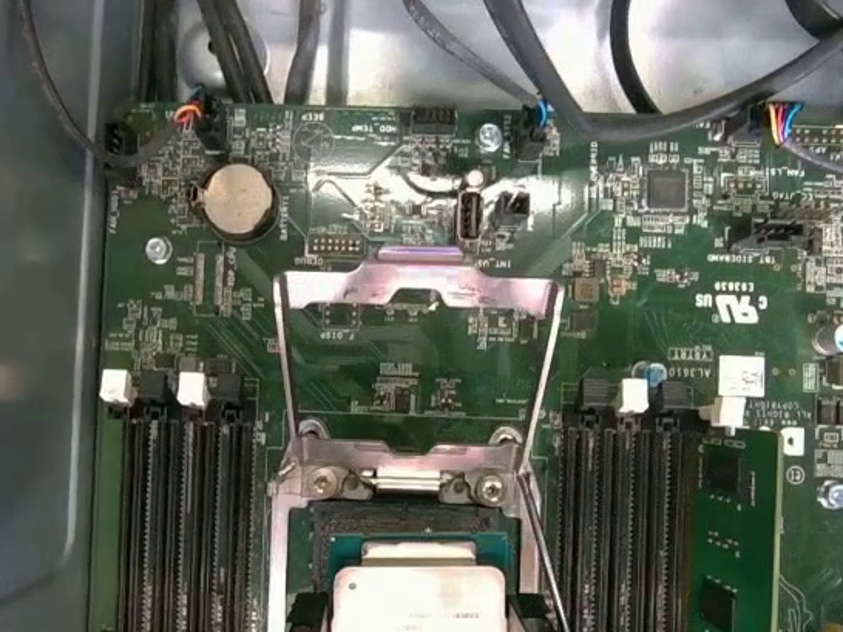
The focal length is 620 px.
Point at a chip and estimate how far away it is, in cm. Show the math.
Position in the image: (664, 184)
Edges: (647, 190), (686, 190)
Span in pixels = 686 - 647 = 39 px
Real span ≈ 1.1 cm
Distance = focal length × real span / span in pixels = 620 × 1.1 / 39 = 17.5 cm
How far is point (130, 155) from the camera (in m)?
0.17
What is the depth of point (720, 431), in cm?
15.5
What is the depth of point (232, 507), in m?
0.17
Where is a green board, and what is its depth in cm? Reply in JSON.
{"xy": [636, 224], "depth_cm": 17.5}
